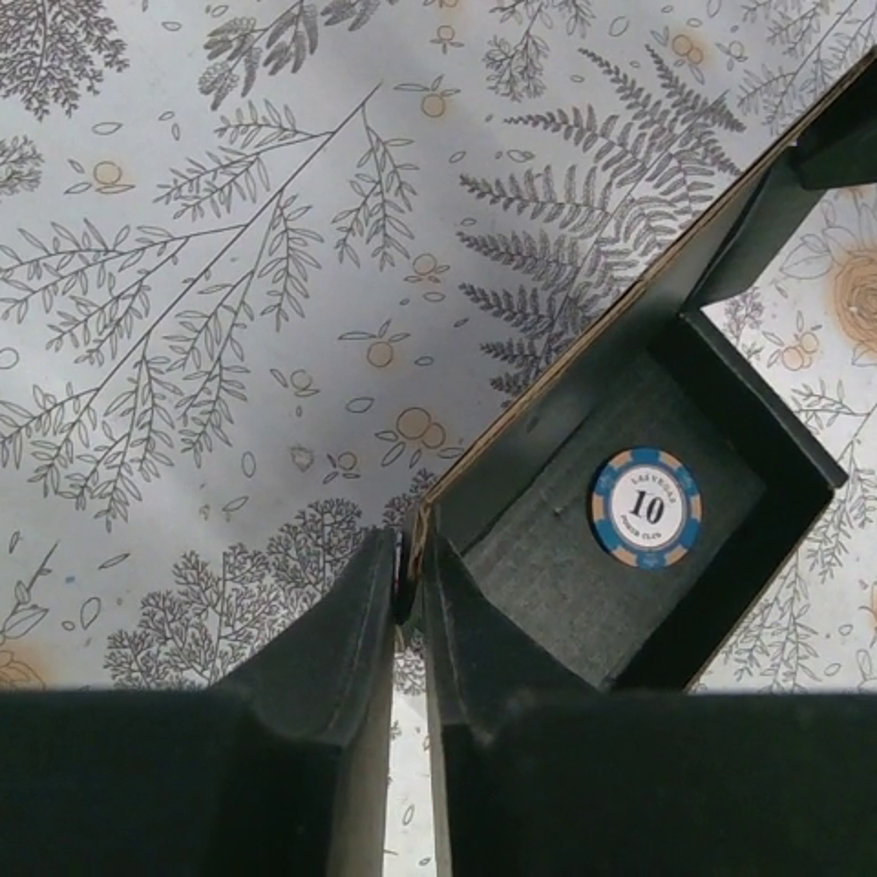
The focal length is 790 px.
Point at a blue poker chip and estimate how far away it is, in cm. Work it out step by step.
Location: (644, 503)
Edge pixels: (644, 448), (644, 569)
Apparent span = 569 - 448 = 121 px
Real span: about 4.0 cm
Distance = focal length * real span / apparent span = 790 * 4.0 / 121 = 26.1 cm
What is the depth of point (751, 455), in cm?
26.8
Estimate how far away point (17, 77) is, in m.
0.227
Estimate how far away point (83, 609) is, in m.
0.215
